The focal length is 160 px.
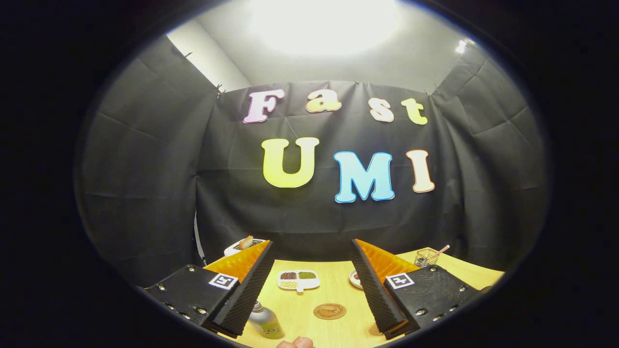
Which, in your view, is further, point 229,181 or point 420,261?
point 229,181

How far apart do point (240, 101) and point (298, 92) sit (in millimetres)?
417

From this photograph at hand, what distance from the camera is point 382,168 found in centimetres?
80.7

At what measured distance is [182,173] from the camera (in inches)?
27.45

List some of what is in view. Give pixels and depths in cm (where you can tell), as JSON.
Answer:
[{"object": "table", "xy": [333, 289], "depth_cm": 42.1}, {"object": "ceiling light", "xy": [325, 24]}]

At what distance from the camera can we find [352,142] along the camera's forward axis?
833 millimetres

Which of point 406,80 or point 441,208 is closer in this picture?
point 441,208

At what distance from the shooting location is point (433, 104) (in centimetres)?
84.7

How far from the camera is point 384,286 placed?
6.7 cm

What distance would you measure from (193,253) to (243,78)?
238.4 centimetres

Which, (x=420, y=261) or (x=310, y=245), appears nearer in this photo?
(x=420, y=261)

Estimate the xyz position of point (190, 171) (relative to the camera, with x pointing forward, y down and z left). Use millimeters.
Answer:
(758, -64, 772)

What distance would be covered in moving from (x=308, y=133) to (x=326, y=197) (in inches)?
16.22

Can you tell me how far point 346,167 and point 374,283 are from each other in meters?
0.76

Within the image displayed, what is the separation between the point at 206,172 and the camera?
0.81 metres

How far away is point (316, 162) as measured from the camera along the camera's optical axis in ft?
2.67

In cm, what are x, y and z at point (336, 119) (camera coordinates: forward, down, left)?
(85.7, -41.0, -12.8)

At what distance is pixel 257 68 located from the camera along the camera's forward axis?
155.8 centimetres
